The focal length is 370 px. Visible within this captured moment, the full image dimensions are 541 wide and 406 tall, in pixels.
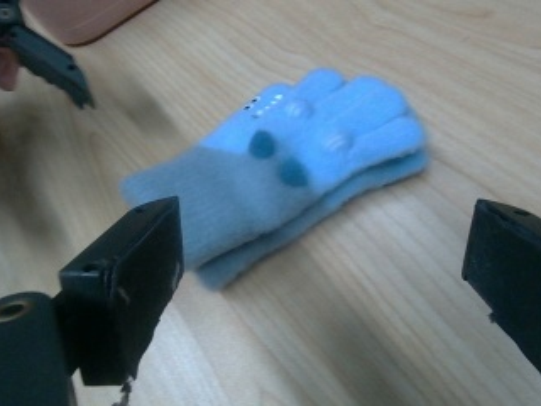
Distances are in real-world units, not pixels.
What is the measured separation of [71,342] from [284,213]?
101mm

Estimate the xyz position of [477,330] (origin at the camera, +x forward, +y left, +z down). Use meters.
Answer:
(0.132, -0.077, 0.047)

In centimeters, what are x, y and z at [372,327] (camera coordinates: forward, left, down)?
(14.2, -4.0, 4.9)

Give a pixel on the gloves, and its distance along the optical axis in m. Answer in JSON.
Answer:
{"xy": [293, 170], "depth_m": 0.164}

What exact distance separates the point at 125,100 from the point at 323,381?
20.7cm

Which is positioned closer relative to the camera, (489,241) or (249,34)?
(489,241)

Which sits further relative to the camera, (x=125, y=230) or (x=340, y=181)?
(x=340, y=181)

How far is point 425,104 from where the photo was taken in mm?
187

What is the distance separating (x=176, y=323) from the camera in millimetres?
162

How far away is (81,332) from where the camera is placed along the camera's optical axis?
0.217 ft

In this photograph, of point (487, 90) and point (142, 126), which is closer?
point (487, 90)

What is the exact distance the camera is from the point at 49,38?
0.992 ft

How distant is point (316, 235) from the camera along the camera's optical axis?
166 millimetres

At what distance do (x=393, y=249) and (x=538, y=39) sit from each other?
0.479 ft

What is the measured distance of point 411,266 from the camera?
149 millimetres

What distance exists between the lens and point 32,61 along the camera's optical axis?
0.171 meters

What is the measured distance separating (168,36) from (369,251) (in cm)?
21.6

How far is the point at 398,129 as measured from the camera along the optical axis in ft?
0.523
